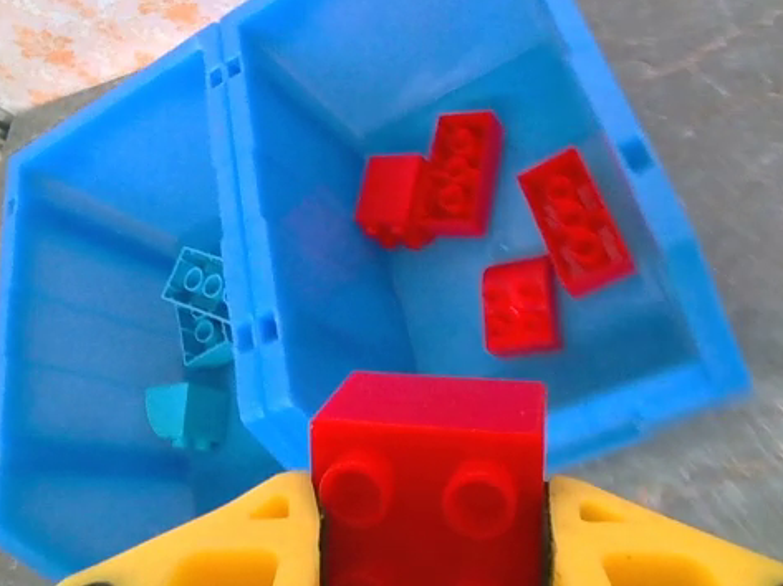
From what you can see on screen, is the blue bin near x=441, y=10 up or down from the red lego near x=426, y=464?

up

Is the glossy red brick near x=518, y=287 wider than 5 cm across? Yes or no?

no

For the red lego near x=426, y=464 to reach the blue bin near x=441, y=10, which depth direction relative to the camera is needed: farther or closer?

farther

